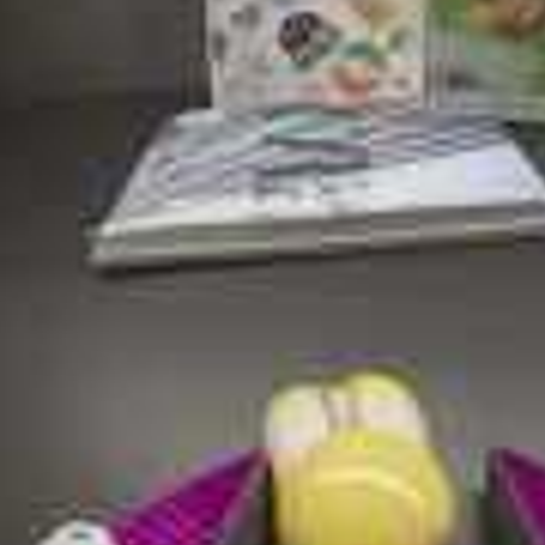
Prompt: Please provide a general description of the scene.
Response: A glossy yellow object with two rounded, ear-like parts lies between the dark-faced, purple-backed jaws of a gripper on a dark grey surface. Behind it rests a thick white and grey book or stack of paper. Farther back stand a white panel bearing colourful sticker-like pictures and another panel with a largely green picture.

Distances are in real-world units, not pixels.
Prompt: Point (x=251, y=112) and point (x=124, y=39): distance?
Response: Somewhere around 24.5 centimetres.

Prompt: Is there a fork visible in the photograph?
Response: No, no fork is visible.

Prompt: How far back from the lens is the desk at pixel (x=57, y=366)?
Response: Looks like 27.2 centimetres.

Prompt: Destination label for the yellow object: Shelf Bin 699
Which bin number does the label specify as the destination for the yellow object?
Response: The label specifies Shelf Bin 699.

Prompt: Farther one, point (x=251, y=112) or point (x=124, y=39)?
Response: That's point (x=124, y=39).

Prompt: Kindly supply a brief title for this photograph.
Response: Yellow Eared Object Before a Gripper

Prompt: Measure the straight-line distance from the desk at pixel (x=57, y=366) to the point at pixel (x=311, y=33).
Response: 38.0 centimetres or so.

